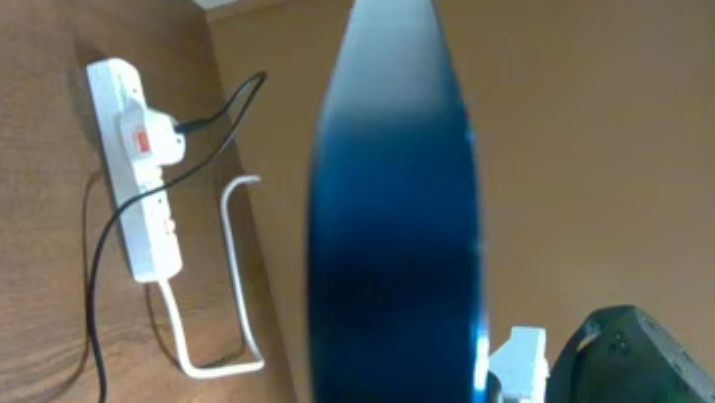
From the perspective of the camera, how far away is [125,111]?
60.3 cm

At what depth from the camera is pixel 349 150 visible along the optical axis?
0.061 meters

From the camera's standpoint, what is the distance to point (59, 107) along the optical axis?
1.805 feet

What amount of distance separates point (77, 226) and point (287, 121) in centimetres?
49.8

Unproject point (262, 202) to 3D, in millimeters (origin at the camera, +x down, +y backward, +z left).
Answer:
(2, -999, 141)

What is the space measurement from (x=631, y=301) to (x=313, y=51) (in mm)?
595

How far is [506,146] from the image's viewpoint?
3.085 ft

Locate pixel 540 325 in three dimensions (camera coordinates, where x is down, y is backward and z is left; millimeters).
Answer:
(179, -930, -266)

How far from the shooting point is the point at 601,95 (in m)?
0.922

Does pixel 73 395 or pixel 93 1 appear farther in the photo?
pixel 93 1

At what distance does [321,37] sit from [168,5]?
0.236 metres

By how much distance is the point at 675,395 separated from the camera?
9.66 inches

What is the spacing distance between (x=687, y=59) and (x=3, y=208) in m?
0.869

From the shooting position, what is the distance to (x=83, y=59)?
607 mm

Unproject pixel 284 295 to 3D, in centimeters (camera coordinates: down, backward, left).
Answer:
(14.2, -100.3, 10.8)

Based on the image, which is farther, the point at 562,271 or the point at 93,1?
the point at 562,271

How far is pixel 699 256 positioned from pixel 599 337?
729 mm

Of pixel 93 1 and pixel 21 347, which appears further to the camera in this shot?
pixel 93 1

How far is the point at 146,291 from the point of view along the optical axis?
2.040 feet

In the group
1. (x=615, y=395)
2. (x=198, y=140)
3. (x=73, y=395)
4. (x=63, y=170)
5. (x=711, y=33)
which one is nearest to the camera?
(x=615, y=395)

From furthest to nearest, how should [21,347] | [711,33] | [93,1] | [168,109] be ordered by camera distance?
[711,33], [168,109], [93,1], [21,347]

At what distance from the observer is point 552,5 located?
0.938 metres

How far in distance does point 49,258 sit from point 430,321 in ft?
1.610
